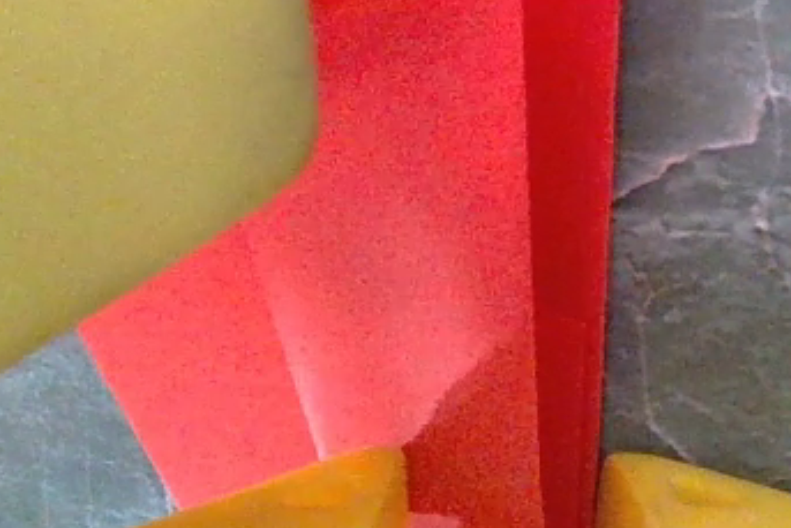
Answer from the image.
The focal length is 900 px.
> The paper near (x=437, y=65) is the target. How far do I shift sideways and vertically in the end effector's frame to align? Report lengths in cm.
Move the gripper 0.8cm left and 4.1cm up.
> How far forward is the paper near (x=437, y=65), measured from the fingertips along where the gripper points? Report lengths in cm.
The paper near (x=437, y=65) is 1.4cm ahead.
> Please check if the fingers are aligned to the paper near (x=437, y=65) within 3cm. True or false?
false
